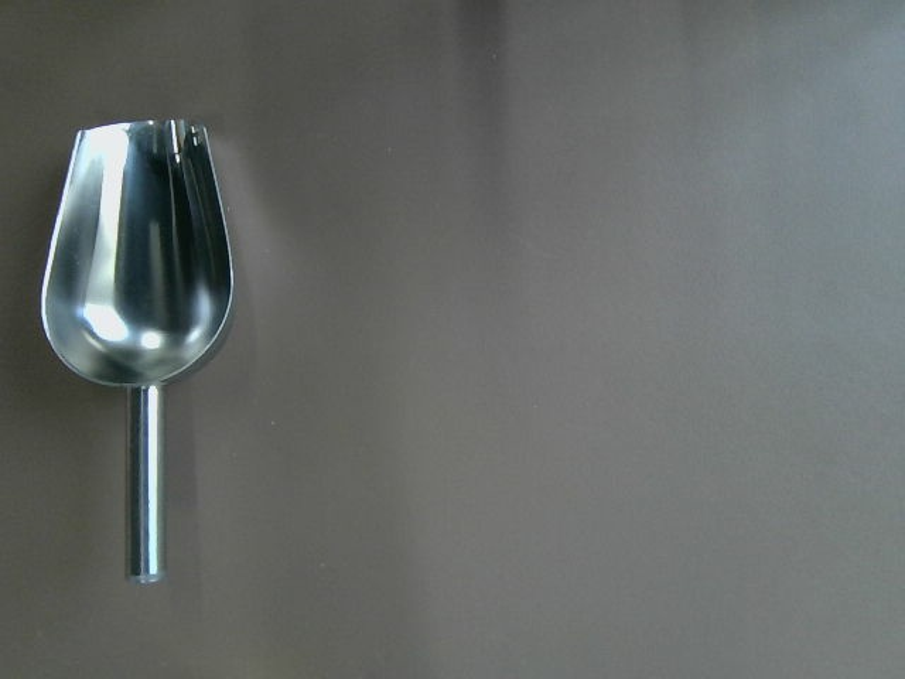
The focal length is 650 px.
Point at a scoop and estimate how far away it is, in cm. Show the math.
Position in the image: (136, 296)
Edge pixels: (44, 327), (203, 359)
Size in the image = sqrt((203 - 44)^2 + (359 - 327)^2) = 162 px
True size: about 7.7 cm
Distance = focal length * true size / size in the image = 650 * 7.7 / 162 = 30.9 cm
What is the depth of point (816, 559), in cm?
35.7
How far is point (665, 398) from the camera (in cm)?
35.6
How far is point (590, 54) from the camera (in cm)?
35.1
